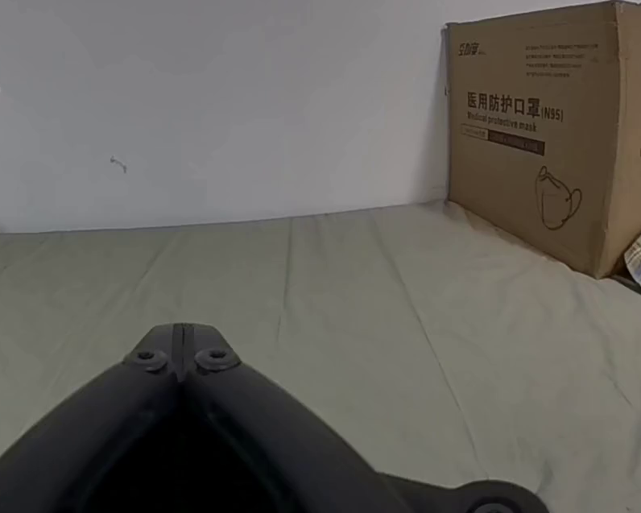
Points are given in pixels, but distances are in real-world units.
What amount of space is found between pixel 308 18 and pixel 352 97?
238mm

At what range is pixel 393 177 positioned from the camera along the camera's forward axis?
128.6 centimetres

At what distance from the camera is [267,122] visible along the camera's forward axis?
1123 mm

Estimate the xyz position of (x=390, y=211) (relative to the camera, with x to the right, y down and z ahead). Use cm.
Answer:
(19.2, -11.5, 124.7)

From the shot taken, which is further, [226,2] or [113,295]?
[226,2]

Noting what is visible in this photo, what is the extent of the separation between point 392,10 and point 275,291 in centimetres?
81.1

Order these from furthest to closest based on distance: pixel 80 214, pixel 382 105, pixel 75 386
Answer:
pixel 382 105
pixel 80 214
pixel 75 386

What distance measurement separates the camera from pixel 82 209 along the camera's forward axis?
107.4 cm

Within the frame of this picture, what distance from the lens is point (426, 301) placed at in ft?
2.567

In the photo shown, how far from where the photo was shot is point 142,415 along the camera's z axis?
3.15 inches

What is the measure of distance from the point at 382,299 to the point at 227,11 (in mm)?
767

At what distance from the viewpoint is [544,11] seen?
2.647 ft

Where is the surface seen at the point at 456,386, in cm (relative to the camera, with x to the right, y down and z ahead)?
(17.7, 17.0, 57.5)

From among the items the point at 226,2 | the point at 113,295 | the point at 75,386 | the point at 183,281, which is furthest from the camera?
the point at 226,2

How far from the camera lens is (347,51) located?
1.114 metres

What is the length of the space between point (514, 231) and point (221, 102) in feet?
2.591

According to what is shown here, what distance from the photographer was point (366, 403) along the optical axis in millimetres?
553

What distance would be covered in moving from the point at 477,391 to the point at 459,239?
53.1 centimetres

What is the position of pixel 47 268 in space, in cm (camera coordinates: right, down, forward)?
(-55.9, 5.0, 84.2)

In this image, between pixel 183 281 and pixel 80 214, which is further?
pixel 80 214

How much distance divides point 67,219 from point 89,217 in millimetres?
64

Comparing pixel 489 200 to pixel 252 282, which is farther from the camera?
pixel 489 200

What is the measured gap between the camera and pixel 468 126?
1.187m
